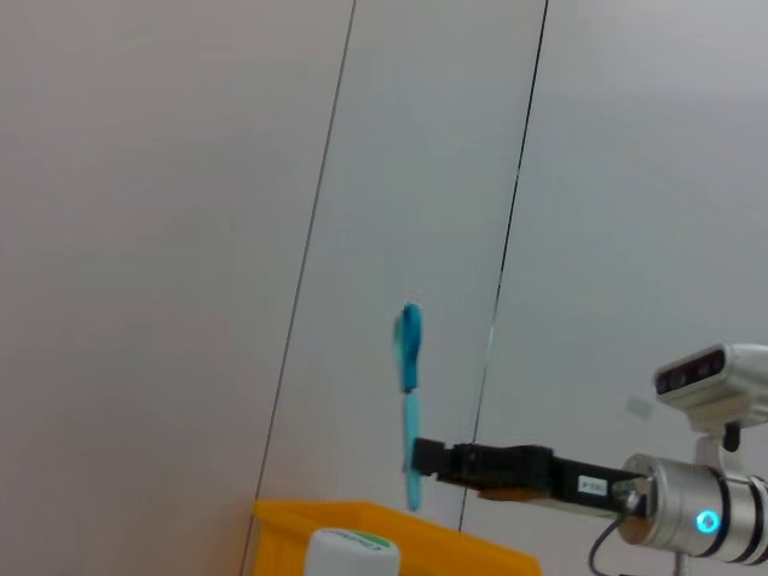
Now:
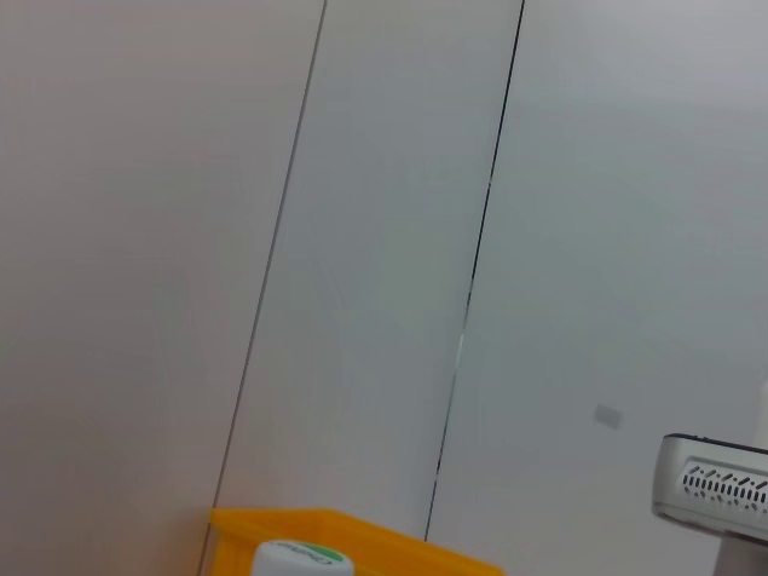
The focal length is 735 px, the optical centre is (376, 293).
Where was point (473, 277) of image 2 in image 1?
[502, 271]
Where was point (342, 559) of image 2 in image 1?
[389, 545]
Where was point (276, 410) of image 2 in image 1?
[313, 405]
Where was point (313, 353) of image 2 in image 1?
[348, 350]
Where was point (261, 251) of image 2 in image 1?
[296, 251]
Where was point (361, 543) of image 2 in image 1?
[398, 534]
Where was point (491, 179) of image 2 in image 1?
[518, 173]
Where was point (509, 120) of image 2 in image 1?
[536, 114]
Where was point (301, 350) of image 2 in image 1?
[336, 346]
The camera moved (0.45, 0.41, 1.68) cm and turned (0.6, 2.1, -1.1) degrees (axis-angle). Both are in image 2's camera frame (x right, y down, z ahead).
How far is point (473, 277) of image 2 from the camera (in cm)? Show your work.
Same point in image 1: (502, 271)
Lens distortion: small
Without the rotation = (502, 271) rotated by (-0.6, -2.1, 1.1) degrees = (475, 281)
Parallax in y = 281 - 277 = 4 px, too small to triangulate
Depth by eye ≈ 98.0 cm
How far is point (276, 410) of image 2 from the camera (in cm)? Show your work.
Same point in image 1: (313, 405)
Lens distortion: small
Without the rotation = (313, 405) rotated by (-0.6, -2.1, 1.1) degrees = (283, 412)
Parallax in x = 283 - 276 = 7 px, too small to triangulate
Depth by eye ≈ 65.0 cm
